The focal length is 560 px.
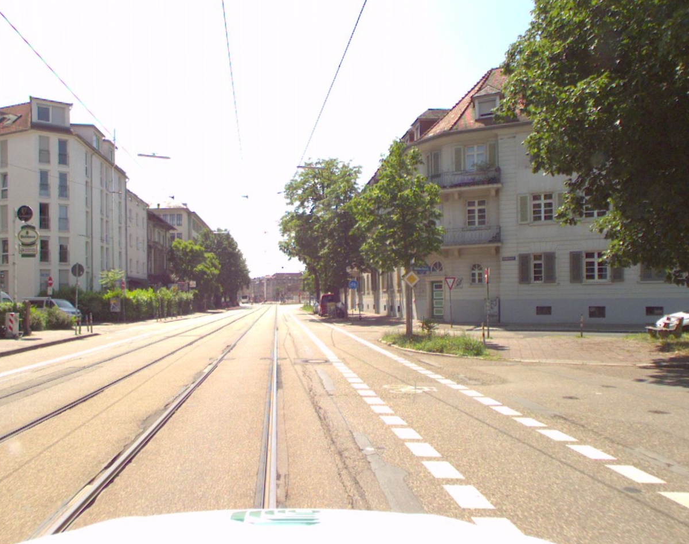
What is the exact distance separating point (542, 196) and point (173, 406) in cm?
2871

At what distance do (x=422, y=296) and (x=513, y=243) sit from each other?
646 centimetres

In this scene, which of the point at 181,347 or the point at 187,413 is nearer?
the point at 187,413

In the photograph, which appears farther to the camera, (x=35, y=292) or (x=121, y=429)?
(x=35, y=292)

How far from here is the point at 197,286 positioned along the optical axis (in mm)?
75511

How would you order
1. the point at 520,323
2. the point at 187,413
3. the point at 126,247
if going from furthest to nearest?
1. the point at 126,247
2. the point at 520,323
3. the point at 187,413

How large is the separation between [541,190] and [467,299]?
280 inches

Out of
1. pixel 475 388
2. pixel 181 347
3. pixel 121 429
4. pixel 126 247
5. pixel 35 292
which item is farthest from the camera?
pixel 126 247

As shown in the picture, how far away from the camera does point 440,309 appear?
3554 centimetres

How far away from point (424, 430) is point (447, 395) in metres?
2.55

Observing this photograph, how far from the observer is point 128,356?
15210mm

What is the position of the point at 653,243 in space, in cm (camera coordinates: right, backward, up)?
(840, -1687, 72)

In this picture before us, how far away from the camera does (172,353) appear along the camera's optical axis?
52.3 feet

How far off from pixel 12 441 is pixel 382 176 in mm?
16879

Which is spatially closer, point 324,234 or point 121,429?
point 121,429

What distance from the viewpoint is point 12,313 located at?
21.6 m

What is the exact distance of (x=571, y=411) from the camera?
821cm

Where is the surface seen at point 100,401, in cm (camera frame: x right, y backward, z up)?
(-387, -824, -202)

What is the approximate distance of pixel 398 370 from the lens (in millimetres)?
12441

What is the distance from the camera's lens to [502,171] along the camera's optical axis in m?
33.5

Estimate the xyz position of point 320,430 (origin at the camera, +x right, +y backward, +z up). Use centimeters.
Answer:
(-32, -655, -187)

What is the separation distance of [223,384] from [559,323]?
24964 mm

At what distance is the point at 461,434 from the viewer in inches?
257
